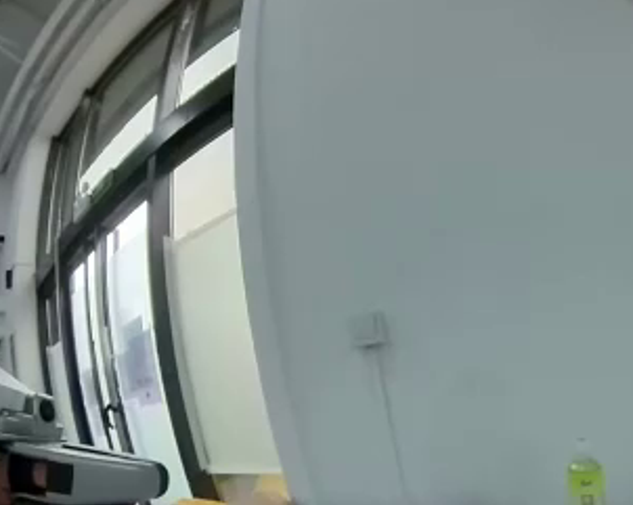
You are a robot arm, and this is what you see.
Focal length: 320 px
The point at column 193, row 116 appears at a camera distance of 69 inches.
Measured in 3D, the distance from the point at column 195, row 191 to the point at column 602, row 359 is 75 inches.
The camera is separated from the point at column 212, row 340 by 59 inches.
